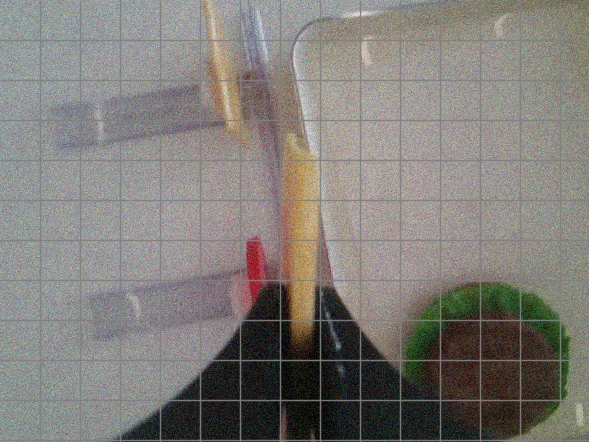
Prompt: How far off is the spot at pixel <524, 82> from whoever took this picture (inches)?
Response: Approximately 14.3 inches.

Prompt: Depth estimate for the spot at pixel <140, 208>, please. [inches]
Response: Approximately 14.5 inches.

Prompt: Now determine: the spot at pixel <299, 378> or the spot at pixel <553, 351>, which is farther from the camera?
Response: The spot at pixel <553, 351>.

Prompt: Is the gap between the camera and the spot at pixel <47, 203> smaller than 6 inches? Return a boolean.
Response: False

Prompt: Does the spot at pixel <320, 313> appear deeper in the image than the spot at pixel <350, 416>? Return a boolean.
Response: True

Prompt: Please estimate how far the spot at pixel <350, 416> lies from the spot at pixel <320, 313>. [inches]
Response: Approximately 1.4 inches.

